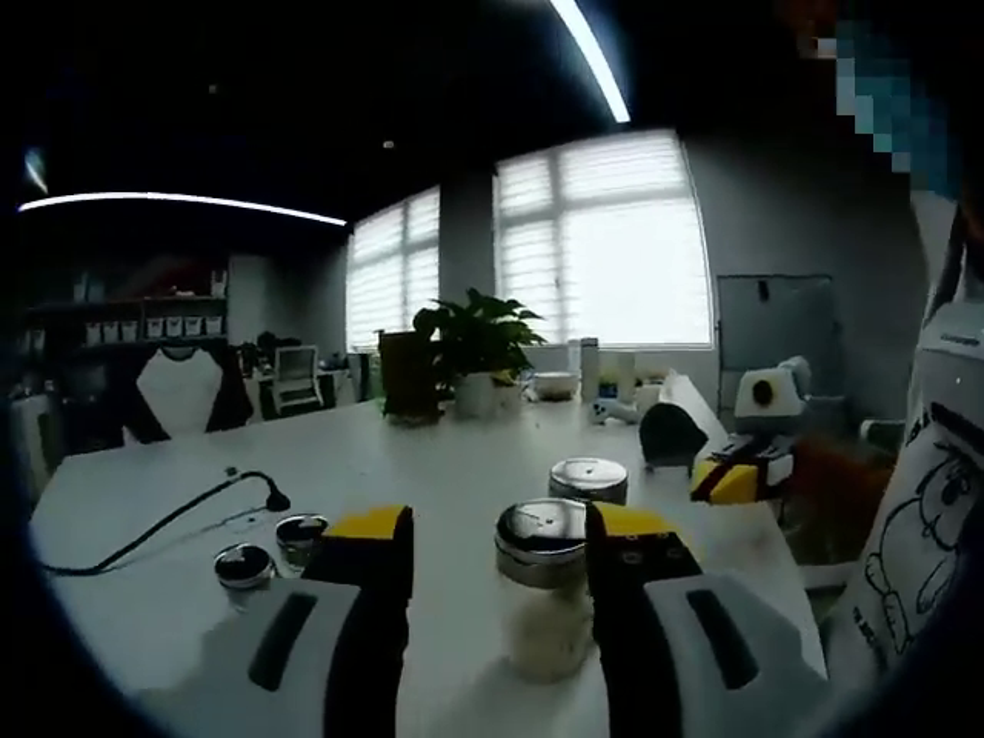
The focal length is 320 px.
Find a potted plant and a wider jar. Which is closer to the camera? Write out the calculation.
Potted plant: at (483, 334), depth ≈ 91.1 cm
Wider jar: at (541, 561), depth ≈ 12.2 cm
Compare the depths: 12.2 < 91.1
Closer to the camera: wider jar
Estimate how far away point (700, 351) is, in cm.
193.3
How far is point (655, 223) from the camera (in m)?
2.079
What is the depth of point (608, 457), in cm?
55.8
